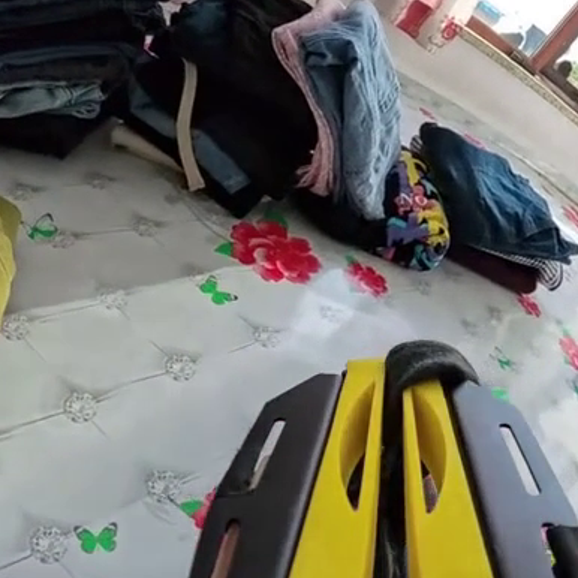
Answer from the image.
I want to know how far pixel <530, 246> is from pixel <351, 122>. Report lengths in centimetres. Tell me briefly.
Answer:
Around 48.7 cm.
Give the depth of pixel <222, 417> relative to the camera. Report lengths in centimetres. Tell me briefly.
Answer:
Close to 45.9 cm.
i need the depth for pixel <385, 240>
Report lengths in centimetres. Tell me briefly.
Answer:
Close to 76.4 cm.
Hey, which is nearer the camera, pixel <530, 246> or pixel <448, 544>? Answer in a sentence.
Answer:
It looks like pixel <448, 544> is nearer.
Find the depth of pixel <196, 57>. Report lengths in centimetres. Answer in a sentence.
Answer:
It's roughly 57.2 cm from the lens.
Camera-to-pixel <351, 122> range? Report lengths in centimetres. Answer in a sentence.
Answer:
I'd say 59.1 cm.
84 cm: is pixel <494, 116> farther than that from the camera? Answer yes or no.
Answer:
yes
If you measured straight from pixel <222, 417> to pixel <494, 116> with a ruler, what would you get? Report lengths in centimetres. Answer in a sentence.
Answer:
They're about 210.4 cm apart.
